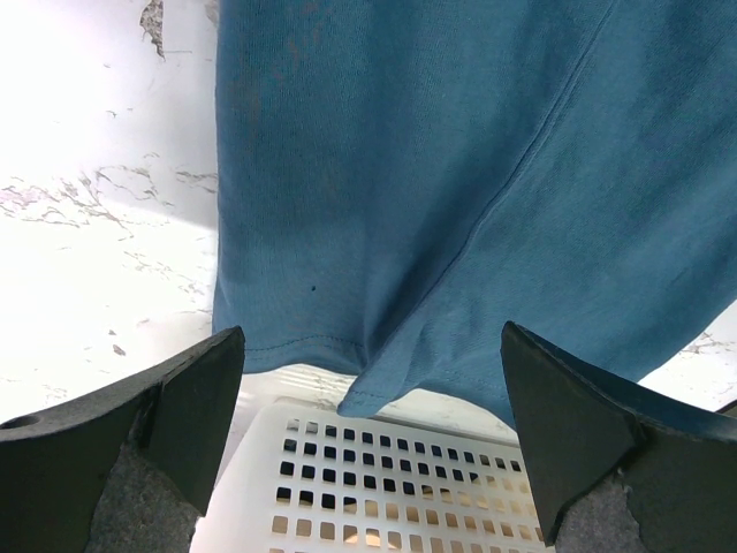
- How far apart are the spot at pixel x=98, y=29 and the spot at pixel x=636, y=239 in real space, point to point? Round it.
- I'd say 19 centimetres.
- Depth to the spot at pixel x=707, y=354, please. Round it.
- Around 22 centimetres.
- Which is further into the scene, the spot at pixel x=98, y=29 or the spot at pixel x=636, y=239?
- The spot at pixel x=636, y=239 sits farther back.
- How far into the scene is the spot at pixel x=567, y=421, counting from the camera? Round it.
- Its depth is about 10 centimetres.
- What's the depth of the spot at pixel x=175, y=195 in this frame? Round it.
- Its depth is about 17 centimetres.
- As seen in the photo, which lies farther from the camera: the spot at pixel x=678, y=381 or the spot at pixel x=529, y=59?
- I'd go with the spot at pixel x=678, y=381.
